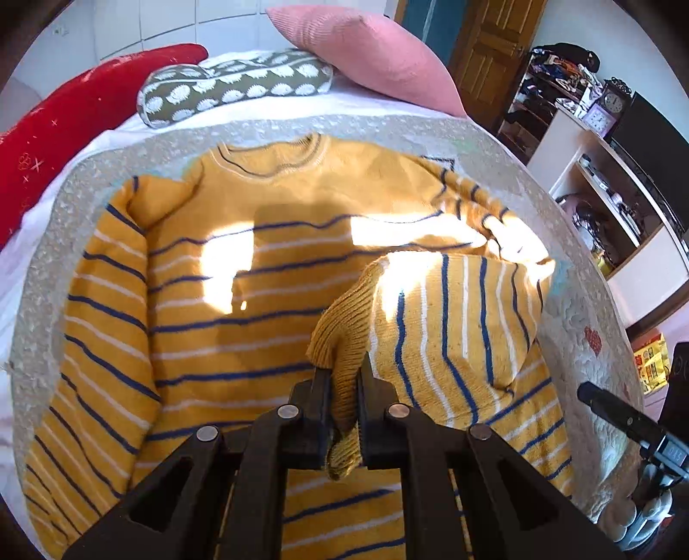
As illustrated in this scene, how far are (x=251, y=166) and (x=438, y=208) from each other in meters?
0.216

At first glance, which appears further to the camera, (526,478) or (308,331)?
(308,331)

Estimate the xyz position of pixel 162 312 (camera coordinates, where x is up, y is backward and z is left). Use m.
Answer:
(-0.017, -0.173, 0.142)

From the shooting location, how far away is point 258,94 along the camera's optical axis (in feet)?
1.296

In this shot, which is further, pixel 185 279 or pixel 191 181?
pixel 191 181

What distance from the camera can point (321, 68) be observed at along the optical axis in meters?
0.403

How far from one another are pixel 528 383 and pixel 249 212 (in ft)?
0.985

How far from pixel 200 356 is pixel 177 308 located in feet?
0.150

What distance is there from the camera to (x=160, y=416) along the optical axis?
13.3 centimetres

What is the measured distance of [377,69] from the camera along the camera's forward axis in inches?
13.71

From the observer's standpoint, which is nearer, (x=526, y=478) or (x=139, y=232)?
(x=526, y=478)

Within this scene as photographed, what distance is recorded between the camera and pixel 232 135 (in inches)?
12.35

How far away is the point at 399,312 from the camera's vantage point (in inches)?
5.64

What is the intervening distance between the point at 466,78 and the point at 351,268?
305.4cm

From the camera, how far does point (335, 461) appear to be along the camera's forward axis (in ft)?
0.311

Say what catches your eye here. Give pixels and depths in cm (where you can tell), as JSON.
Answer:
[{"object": "green patterned cushion", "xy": [232, 86], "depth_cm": 35.4}, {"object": "small yellow sweater", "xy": [267, 267], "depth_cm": 20.6}, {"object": "pink pillow", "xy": [366, 47]}, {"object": "quilted bedspread", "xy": [572, 310]}, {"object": "red cushion", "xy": [64, 129]}]

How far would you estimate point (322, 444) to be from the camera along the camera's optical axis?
0.066 m

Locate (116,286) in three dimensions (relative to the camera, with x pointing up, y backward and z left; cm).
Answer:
(0.3, -15.1, 17.8)
